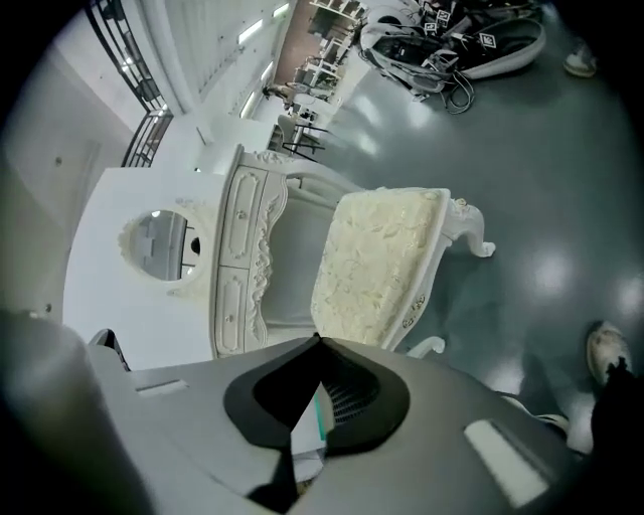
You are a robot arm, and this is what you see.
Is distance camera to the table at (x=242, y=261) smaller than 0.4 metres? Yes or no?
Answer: no
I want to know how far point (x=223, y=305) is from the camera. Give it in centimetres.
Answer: approximately 52.4 centimetres
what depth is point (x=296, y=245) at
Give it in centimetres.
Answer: approximately 100.1 centimetres
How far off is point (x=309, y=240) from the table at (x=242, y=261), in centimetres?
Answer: approximately 55.3 centimetres
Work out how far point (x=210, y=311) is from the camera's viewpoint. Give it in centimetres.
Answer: approximately 49.2 centimetres
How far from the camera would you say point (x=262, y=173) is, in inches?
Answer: approximately 20.5 inches
